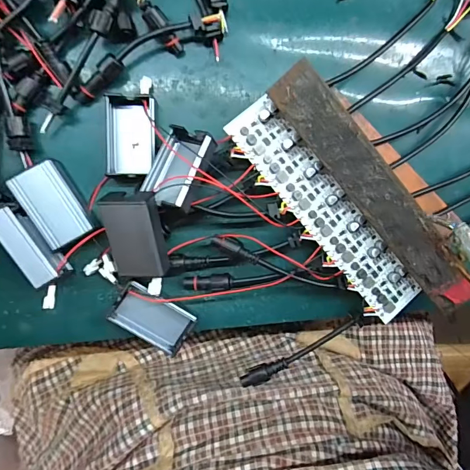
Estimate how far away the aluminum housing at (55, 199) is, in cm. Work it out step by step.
Edges: (28, 168), (76, 240)
Physical span ≈ 5.4 cm
Span in the image = √((76 − 28)² + (240 − 168)²) = 87 px
Focal length ≈ 390 px
Depth = focal length × physical span ÷ span in the image = 390 × 5.4 ÷ 87 = 24.2 cm
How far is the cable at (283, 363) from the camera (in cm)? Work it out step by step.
Edges: (240, 383), (358, 323)
Physical span ≈ 9.1 cm
Span in the image = √((358 − 240)² + (383 − 323)²) = 132 px
Depth = focal length × physical span ÷ span in the image = 390 × 9.1 ÷ 132 = 26.9 cm
